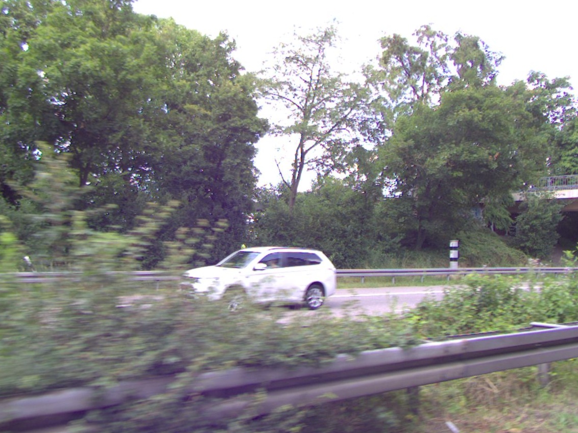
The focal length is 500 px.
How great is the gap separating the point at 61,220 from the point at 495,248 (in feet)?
117

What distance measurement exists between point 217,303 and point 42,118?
1504 centimetres

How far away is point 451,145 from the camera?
2718 centimetres

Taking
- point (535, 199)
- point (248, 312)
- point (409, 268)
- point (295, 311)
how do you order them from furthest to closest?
point (535, 199) > point (409, 268) > point (295, 311) > point (248, 312)

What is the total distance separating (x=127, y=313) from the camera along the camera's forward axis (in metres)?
2.58

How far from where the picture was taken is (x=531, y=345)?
4.84 metres

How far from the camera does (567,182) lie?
46973 mm

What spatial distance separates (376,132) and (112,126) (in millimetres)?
11609

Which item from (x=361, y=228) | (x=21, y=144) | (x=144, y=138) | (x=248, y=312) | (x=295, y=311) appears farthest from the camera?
(x=361, y=228)

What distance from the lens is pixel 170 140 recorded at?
1827 centimetres

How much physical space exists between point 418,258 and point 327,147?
946 centimetres

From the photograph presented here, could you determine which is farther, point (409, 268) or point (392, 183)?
point (392, 183)

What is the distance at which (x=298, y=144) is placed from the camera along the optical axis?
2454 centimetres

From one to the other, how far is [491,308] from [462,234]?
97.4 feet

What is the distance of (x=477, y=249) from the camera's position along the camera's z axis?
115 ft

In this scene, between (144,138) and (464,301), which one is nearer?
(464,301)

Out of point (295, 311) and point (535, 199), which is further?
point (535, 199)

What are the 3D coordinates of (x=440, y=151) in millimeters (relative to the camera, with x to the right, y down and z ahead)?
(7365, -3056, 26508)

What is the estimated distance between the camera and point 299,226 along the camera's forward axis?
25281 mm

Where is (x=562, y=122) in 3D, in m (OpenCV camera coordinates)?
(23.37, -7.70, 48.02)

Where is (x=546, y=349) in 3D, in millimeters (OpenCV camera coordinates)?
(2297, 1167, 4893)

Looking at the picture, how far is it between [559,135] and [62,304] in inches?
2026

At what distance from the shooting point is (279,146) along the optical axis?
25747 mm
